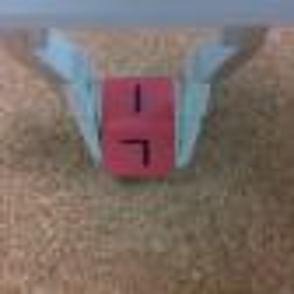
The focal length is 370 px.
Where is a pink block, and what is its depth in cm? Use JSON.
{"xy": [138, 134], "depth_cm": 17.4}
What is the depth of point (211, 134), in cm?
22.7
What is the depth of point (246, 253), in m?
0.180
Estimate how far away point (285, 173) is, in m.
0.211
